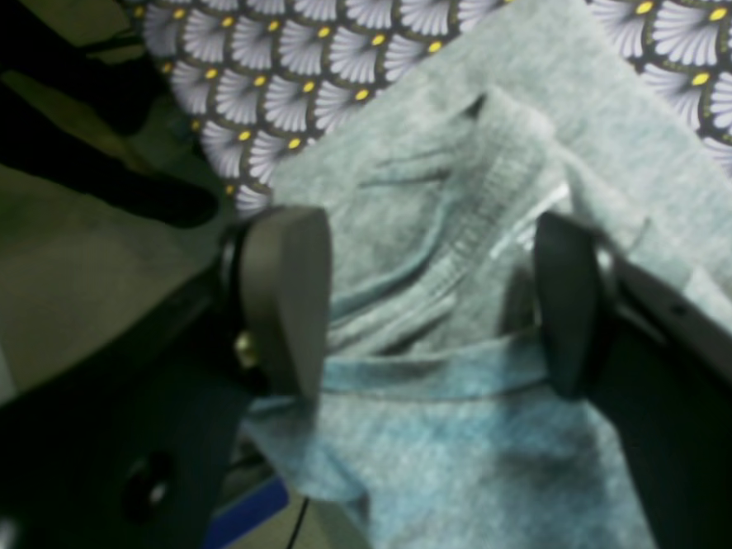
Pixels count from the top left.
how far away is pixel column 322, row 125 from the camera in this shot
219 millimeters
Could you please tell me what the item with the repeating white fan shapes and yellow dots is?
A patterned cloth or covering
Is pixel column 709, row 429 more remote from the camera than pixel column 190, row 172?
nope
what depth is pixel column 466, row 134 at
149 millimeters
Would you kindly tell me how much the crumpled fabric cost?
I can't tell from the photo.
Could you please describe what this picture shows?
A gripper's two dark fingers are positioned around a crumpled grey-blue piece of fabric that lies partly on a surface with a dark, fan-patterned covering and hangs over its edge.
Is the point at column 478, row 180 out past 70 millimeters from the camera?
yep
